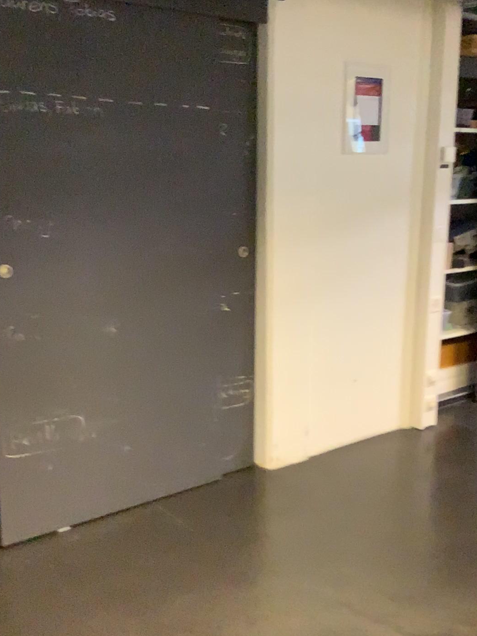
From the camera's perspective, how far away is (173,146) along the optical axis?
295 cm

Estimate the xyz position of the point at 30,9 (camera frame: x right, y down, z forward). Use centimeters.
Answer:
(-71, -105, 251)

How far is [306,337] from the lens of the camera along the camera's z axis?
3.53m

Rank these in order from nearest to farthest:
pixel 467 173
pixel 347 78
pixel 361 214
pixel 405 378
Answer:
pixel 347 78 → pixel 361 214 → pixel 405 378 → pixel 467 173

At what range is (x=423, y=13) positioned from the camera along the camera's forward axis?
366 cm

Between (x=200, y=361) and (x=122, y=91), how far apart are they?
117 centimetres

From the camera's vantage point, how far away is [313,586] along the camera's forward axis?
99.0 inches

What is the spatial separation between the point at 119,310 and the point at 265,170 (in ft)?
3.01

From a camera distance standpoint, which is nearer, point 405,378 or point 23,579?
point 23,579

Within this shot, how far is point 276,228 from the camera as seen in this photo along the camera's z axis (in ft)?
10.9

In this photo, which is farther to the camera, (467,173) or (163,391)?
(467,173)

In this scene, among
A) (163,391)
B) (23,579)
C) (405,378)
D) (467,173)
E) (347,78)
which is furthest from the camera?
(467,173)

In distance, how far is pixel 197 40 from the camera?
116 inches

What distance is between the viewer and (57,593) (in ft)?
8.15

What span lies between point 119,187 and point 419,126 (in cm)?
173

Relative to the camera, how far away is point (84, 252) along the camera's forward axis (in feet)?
9.18

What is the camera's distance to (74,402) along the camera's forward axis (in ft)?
9.42

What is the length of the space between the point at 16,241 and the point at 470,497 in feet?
7.08

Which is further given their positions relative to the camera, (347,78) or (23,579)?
(347,78)

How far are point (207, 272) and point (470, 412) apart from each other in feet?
7.06

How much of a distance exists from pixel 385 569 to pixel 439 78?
246 cm

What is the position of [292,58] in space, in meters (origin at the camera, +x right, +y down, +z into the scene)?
(0.24, -1.14, 3.21)

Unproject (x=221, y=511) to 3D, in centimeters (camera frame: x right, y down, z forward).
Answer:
(-7, 82, 307)
